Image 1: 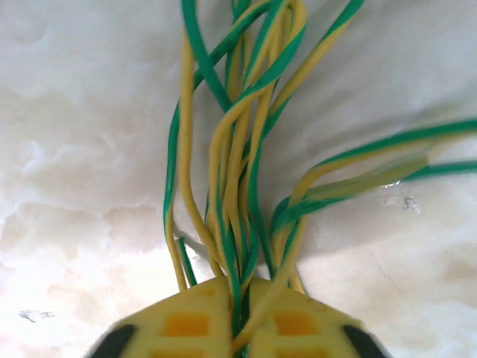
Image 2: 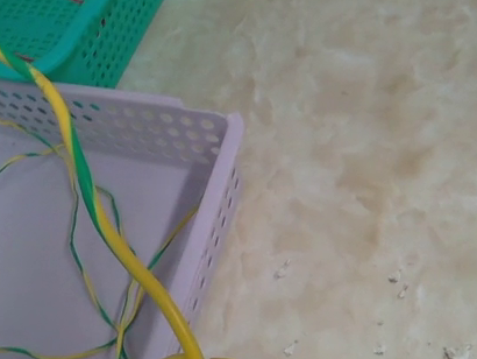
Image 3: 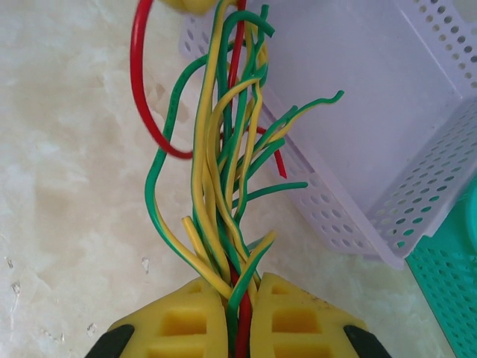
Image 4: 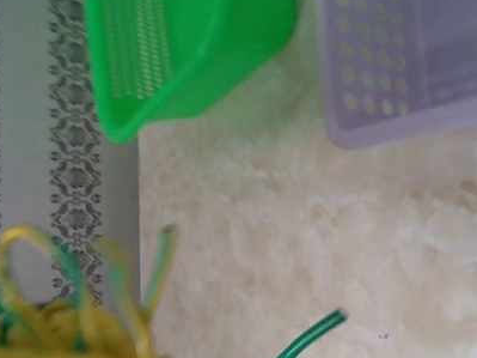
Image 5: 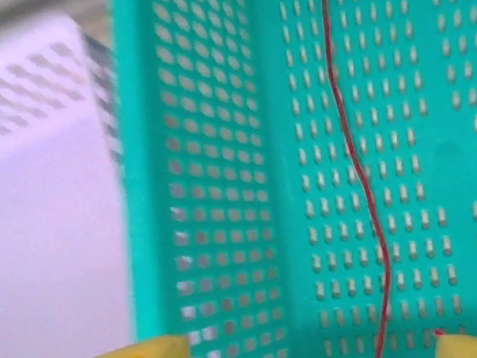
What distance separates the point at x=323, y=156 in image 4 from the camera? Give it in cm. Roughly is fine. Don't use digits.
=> thirty-seven centimetres
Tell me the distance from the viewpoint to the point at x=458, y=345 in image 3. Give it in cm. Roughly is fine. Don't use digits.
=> twenty-nine centimetres
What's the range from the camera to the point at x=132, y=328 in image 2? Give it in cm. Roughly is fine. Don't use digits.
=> thirty-one centimetres
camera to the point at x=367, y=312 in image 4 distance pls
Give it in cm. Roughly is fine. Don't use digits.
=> thirty-three centimetres
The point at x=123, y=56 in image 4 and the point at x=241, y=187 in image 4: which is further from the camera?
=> the point at x=123, y=56 in image 4
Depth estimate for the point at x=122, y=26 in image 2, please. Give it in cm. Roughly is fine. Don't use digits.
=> thirty-nine centimetres
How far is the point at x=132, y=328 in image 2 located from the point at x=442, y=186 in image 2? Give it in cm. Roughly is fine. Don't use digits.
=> twenty-three centimetres
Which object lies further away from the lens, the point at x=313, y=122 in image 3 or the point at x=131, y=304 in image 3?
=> the point at x=313, y=122 in image 3
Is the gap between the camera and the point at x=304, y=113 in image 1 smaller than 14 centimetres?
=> yes
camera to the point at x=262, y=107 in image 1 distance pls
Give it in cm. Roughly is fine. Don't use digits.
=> eight centimetres
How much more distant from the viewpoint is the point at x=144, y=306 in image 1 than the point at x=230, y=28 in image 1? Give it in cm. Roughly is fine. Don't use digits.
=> four centimetres
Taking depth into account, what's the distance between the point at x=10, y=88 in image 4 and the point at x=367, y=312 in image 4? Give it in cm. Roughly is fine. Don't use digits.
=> fifty-six centimetres
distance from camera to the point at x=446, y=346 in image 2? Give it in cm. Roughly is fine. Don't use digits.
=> twenty-seven centimetres
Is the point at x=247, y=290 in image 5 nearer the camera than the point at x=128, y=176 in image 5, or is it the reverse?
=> the point at x=128, y=176 in image 5
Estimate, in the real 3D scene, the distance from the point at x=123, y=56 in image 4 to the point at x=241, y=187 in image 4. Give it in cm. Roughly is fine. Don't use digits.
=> twenty-one centimetres
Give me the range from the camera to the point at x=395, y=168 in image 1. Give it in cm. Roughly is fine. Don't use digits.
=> nine centimetres
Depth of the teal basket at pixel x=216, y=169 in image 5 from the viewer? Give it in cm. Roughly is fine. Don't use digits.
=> twenty-seven centimetres
